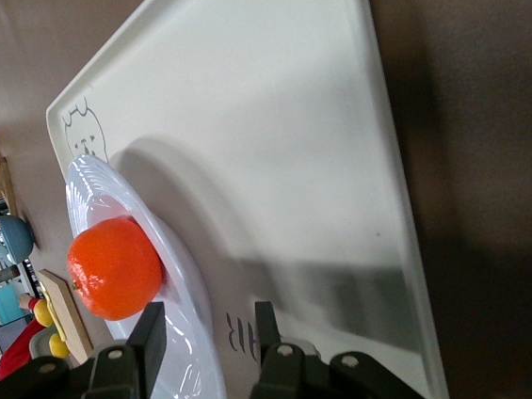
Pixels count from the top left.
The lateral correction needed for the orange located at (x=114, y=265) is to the left.
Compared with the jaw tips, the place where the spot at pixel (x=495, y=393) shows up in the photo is lower.
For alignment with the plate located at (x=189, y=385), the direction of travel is left.
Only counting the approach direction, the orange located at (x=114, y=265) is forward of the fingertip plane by 7.3 centimeters.
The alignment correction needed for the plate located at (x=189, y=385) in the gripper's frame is 1.7 centimeters to the left and 8.2 centimeters down.
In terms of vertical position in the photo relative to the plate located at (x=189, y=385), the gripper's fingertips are further up.
